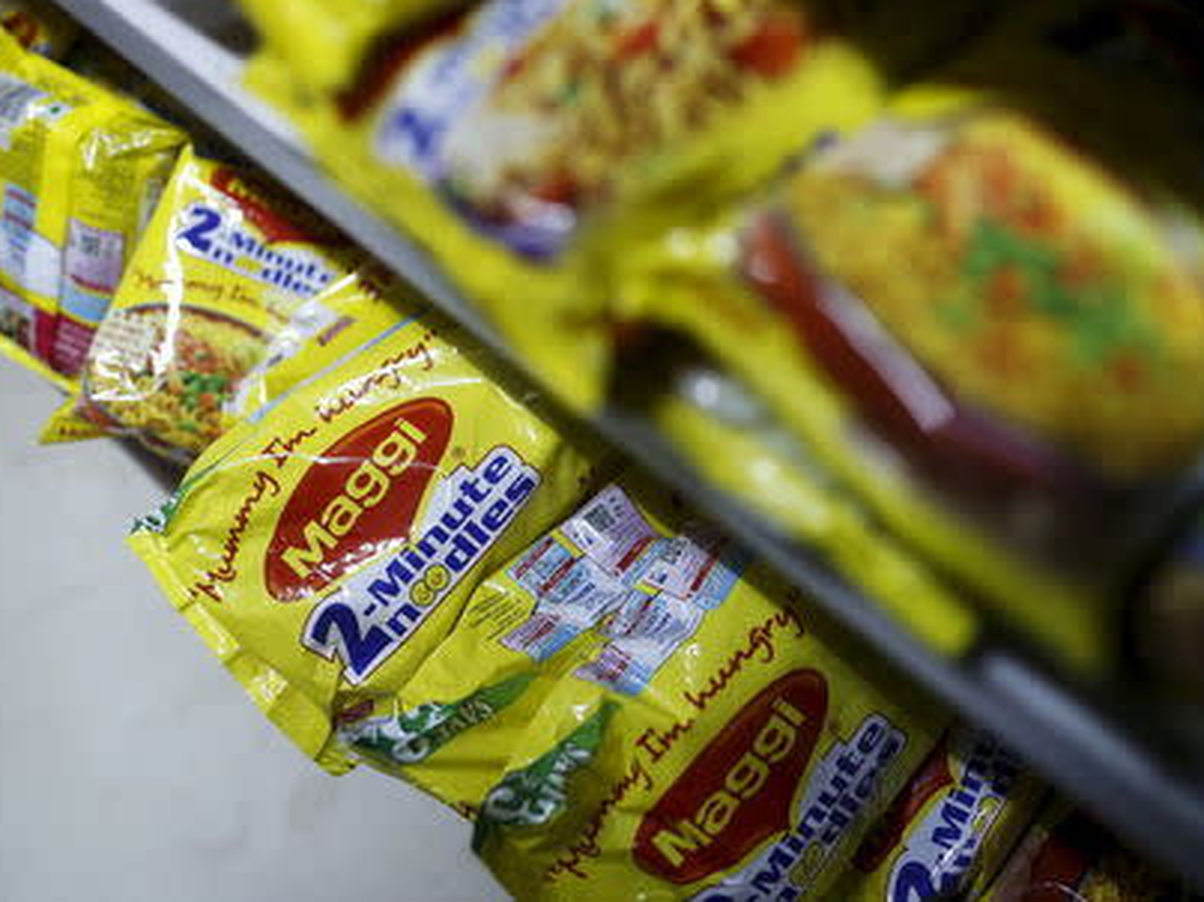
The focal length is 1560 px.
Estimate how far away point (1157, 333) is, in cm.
34.6
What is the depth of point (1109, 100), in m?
0.379
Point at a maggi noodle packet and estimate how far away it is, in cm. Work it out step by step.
Position in the image: (581, 123)
Endpoints: (383, 213), (802, 16)
Size in pixels = sqrt((802 - 383)^2 + (213 - 16)^2) = 463 px
Physical size ≈ 11.5 cm
Depth = focal length * physical size / size in pixels = 1560 * 11.5 / 463 = 38.7 cm
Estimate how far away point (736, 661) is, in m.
0.514
